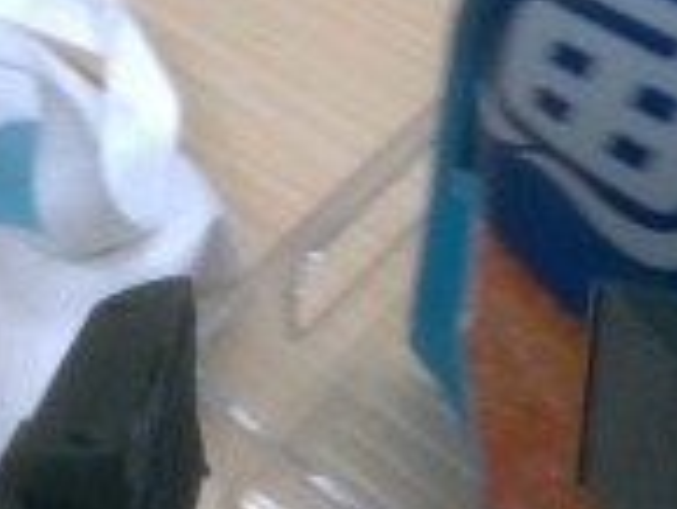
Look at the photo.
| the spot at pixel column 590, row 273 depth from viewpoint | 165 millimetres |
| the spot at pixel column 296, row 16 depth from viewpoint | 371 millimetres |
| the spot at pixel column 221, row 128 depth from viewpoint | 338 millimetres |
